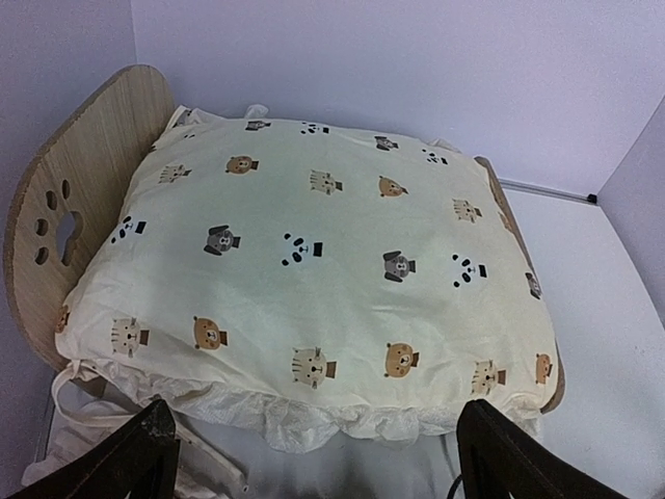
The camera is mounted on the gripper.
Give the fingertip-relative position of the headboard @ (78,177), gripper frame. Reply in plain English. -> 0.224 m to the left, 0.029 m up and 0.206 m forward, gripper frame.
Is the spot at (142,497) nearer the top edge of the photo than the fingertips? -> No.
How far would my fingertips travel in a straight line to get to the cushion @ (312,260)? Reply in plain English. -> Something like 0.184 m.
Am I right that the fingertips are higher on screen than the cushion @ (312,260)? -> No.
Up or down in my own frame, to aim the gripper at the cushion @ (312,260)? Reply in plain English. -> In the gripper frame, pointing straight at the cushion @ (312,260) requires the gripper to move down.
